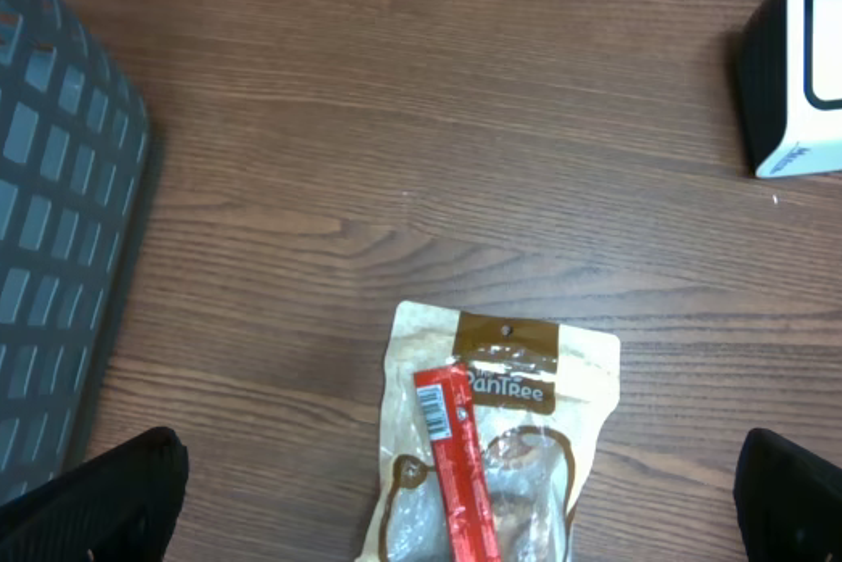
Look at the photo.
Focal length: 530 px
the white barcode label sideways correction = 0.015 metres left
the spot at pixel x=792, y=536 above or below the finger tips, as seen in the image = below
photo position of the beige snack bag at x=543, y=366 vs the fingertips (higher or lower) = higher
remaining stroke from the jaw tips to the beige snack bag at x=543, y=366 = 0.214 metres
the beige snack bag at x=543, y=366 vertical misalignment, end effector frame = 0.135 metres down
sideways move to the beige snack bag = 0.059 metres right
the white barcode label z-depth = 0.327 metres
